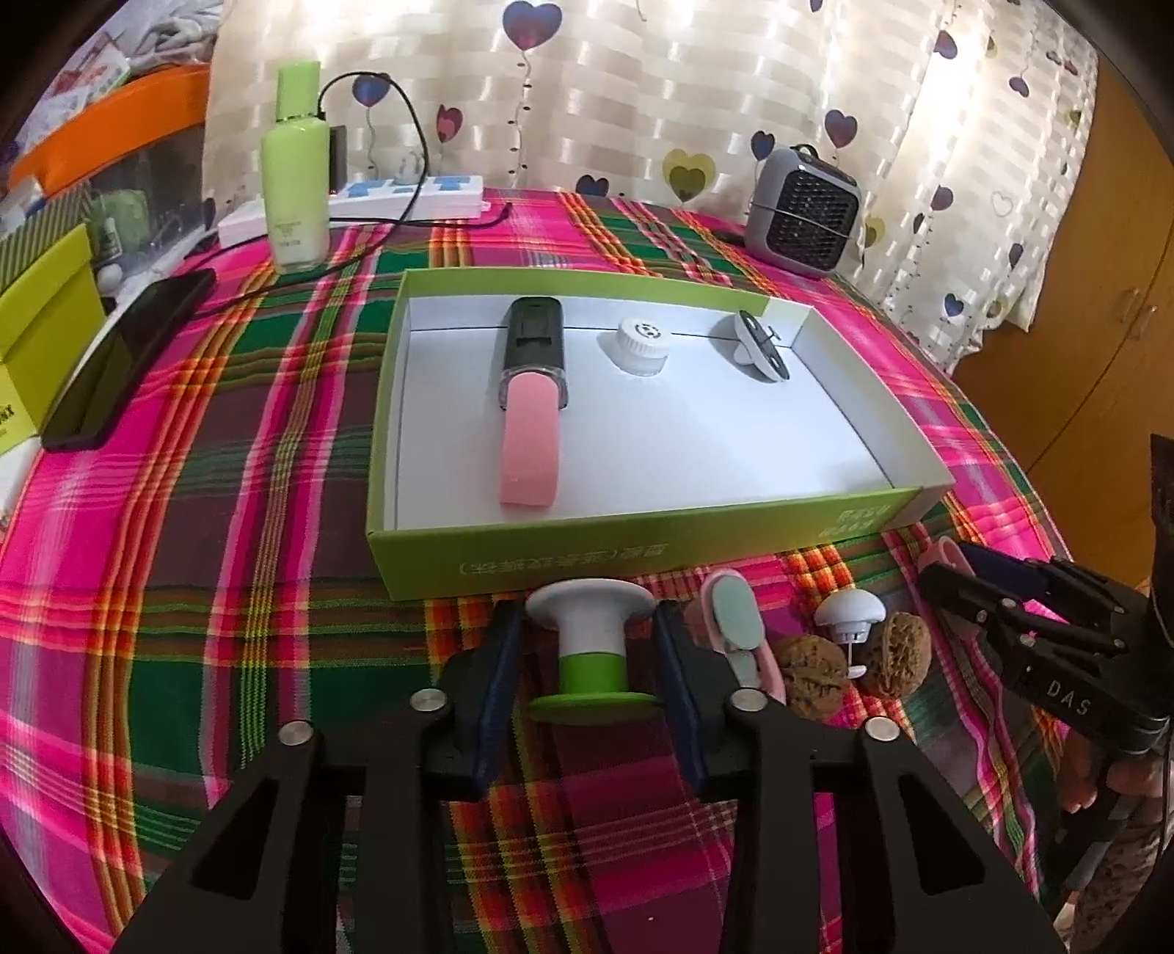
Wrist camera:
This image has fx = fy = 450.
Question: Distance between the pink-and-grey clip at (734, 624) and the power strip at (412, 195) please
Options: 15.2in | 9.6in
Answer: 15.2in

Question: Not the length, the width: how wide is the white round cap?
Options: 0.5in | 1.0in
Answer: 1.0in

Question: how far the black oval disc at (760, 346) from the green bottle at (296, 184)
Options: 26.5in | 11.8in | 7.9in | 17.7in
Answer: 11.8in

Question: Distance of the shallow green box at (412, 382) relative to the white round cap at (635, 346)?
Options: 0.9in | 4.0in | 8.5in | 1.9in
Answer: 4.0in

